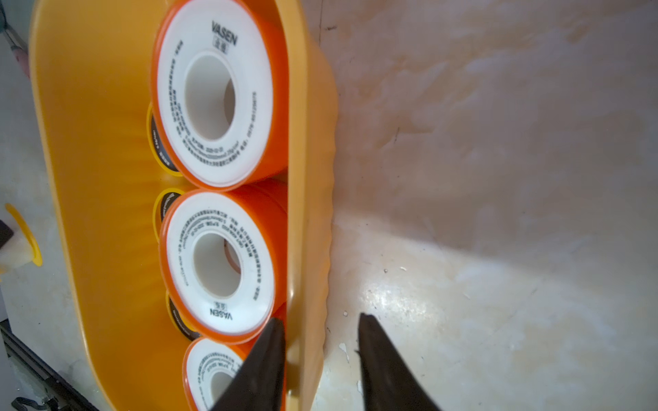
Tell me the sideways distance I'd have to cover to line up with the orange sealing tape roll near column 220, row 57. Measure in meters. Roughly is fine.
0.04 m to the left
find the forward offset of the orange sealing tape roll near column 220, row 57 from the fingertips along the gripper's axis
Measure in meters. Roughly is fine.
around 0.05 m
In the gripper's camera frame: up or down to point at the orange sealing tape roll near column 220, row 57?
up
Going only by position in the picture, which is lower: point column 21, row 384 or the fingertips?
point column 21, row 384
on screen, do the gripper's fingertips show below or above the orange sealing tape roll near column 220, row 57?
below
